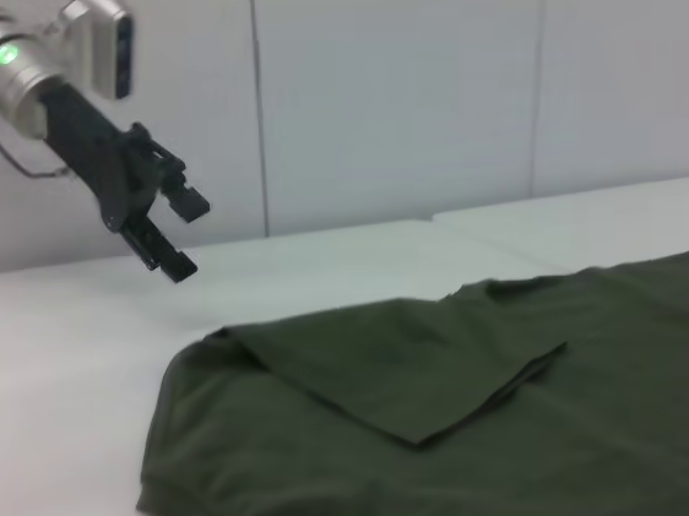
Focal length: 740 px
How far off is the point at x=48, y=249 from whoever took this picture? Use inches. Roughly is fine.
33 in or so.
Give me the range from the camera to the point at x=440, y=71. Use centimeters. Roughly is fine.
It's roughly 96 cm from the lens.
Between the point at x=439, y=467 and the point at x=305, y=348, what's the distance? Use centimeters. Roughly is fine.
I get 17 cm.
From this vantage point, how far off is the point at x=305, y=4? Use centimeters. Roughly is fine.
About 87 cm.
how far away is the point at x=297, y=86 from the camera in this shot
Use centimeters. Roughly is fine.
89 cm or so.
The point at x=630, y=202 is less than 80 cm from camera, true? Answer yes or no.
no
